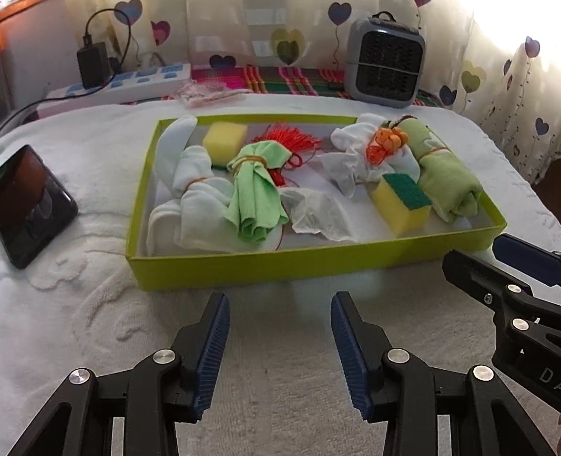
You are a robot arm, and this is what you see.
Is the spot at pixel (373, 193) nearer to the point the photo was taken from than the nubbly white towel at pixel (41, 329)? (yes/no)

no

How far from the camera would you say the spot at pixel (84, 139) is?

~265 millimetres

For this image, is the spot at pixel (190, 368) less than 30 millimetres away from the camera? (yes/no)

no

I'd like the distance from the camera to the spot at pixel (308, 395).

~138 millimetres

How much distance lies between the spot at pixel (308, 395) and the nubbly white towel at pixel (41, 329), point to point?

~171 millimetres

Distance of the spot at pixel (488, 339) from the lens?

~161 millimetres

